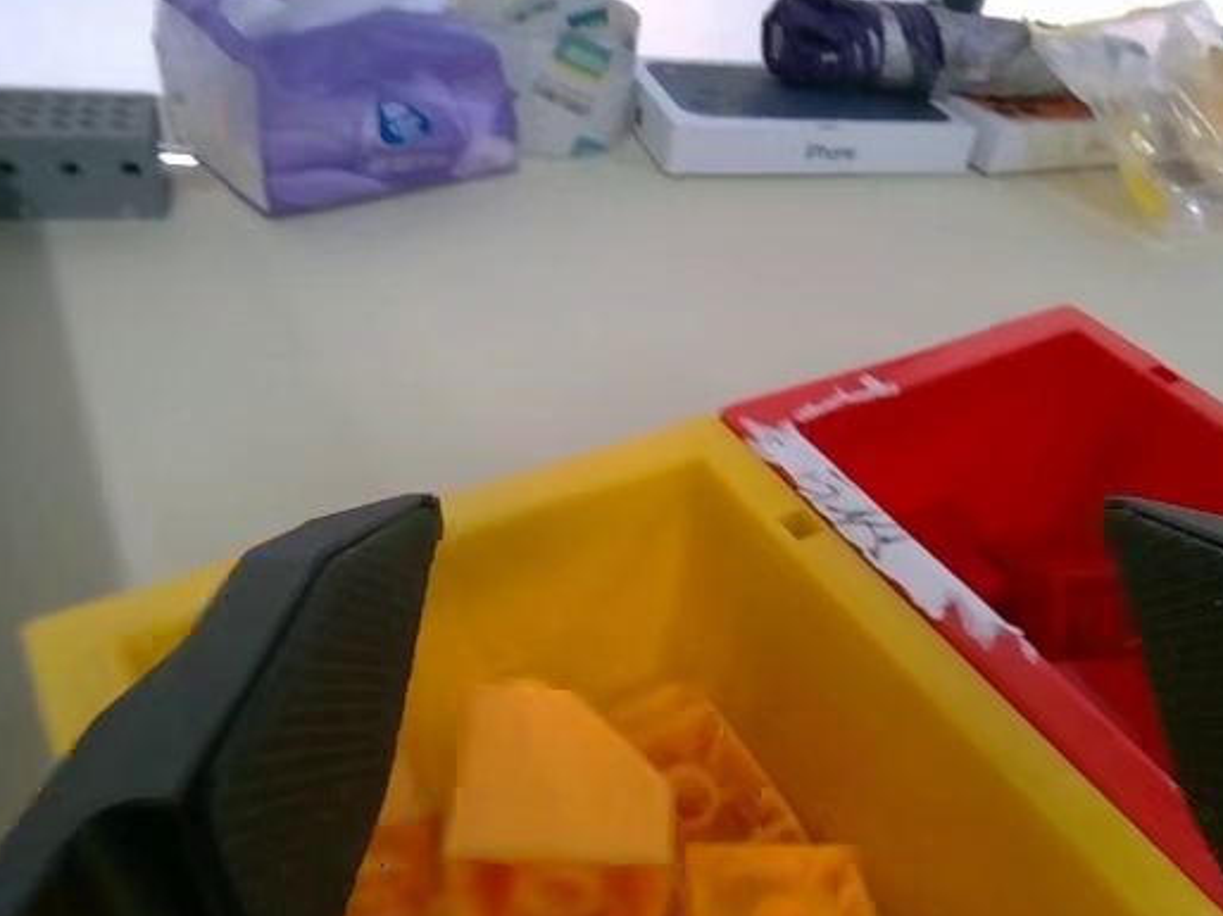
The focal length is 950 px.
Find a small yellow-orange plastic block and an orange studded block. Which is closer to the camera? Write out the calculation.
Small yellow-orange plastic block: at (560, 826), depth ≈ 13.2 cm
Orange studded block: at (724, 795), depth ≈ 18.3 cm
Comparison: 13.2 < 18.3
Closer: small yellow-orange plastic block
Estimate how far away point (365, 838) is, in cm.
7.9
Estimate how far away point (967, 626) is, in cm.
15.5
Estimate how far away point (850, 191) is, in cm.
48.5
